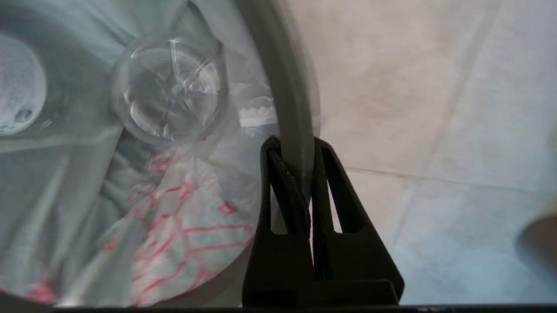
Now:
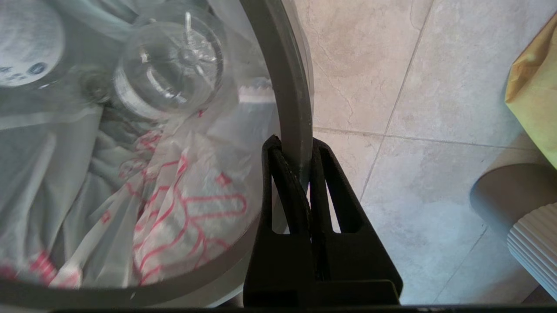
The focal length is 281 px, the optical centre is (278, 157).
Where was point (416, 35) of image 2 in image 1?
[459, 80]
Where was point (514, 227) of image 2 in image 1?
out of view
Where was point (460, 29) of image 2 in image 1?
[505, 75]
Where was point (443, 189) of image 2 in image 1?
[485, 236]
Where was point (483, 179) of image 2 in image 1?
[531, 227]
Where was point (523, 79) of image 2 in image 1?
out of view
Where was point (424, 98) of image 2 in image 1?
[466, 142]
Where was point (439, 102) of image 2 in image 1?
[482, 146]
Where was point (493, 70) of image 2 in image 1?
[542, 115]
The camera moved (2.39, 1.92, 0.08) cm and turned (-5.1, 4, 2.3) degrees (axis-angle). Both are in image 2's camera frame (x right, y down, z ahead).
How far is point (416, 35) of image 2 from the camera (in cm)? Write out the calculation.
Match in image 1: (459, 80)
Lens distortion: small
Without the rotation = (459, 80) rotated by (5.1, -4, -2.3) degrees = (434, 49)
Disparity in x = 434 - 416 = 18 px
Pixels from centre = 434 - 278 = 156 px
Depth = (focal length · move right - pixels from centre · move ahead) / disparity = (281 · 2.39 - 156 · 0.08) / 18 = (671.59 - 12.48) / 18 = 659.11 / 18 = 36.6 cm
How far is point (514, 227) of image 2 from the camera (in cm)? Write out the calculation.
Match in image 1: out of view, so can't triangulate
Depth by eye ≈ 43.9 cm
